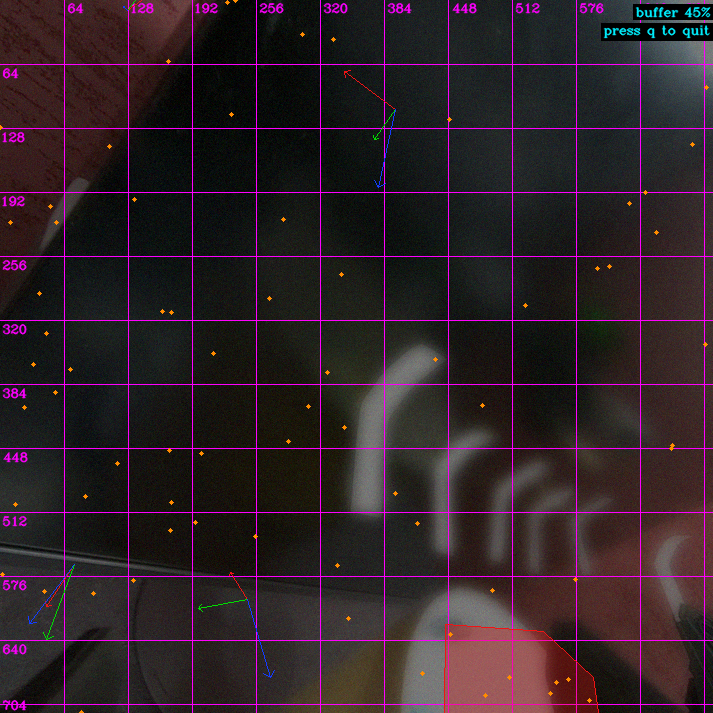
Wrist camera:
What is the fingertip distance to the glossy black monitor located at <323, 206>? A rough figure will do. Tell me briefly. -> approx 102 millimeters
